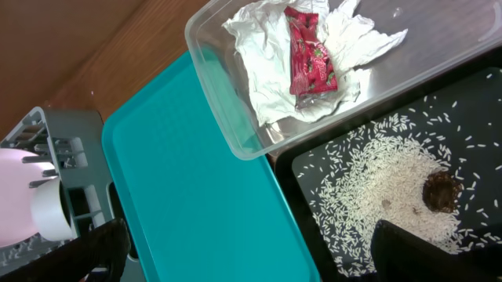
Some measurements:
which closer to fingertip, the teal tray at [215, 231] or the red wrapper at [312, 73] -> the red wrapper
In this image, how far are the gripper's fingertips from the black tray at [485, 258]? -> 303 millimetres
